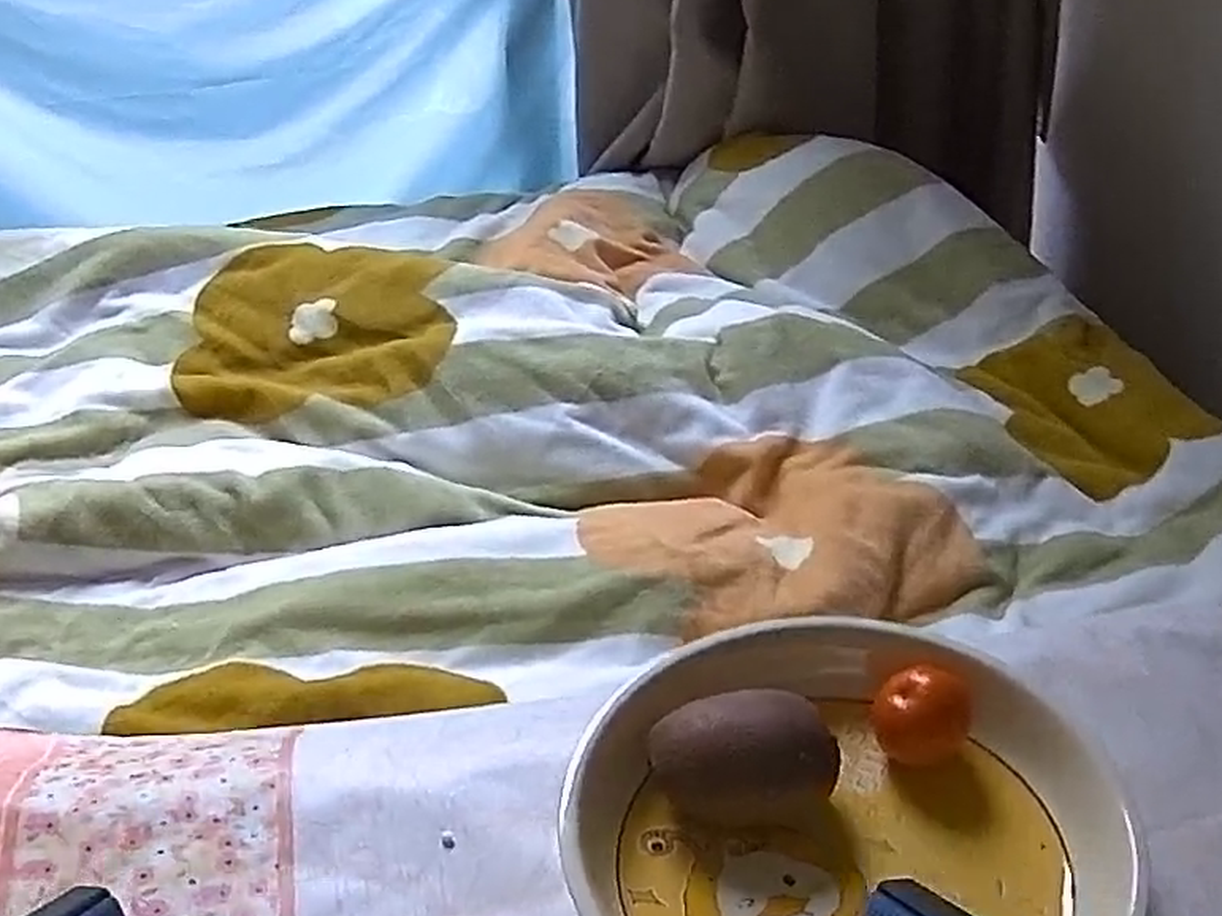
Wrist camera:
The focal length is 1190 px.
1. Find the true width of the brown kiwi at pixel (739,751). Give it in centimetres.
3.9 centimetres
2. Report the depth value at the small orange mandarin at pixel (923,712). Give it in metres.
0.403 metres
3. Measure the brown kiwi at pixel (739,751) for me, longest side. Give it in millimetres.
63 millimetres
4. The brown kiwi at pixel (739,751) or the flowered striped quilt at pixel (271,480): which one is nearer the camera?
The brown kiwi
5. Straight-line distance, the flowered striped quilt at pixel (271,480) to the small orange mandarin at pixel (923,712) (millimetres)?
597 millimetres
